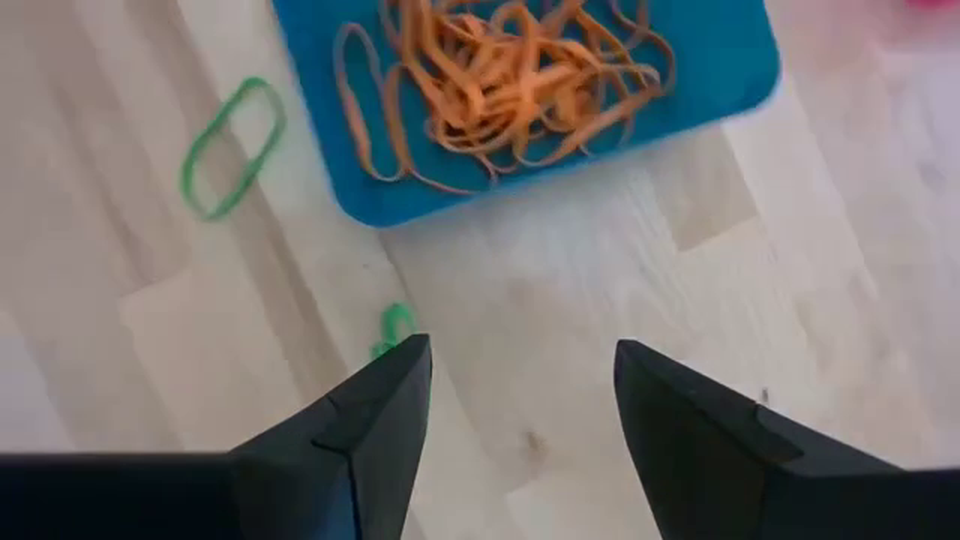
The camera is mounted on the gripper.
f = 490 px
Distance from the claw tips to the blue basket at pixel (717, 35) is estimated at 193 mm.
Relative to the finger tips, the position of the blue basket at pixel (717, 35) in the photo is higher.
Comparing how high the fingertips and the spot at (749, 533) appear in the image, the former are higher.
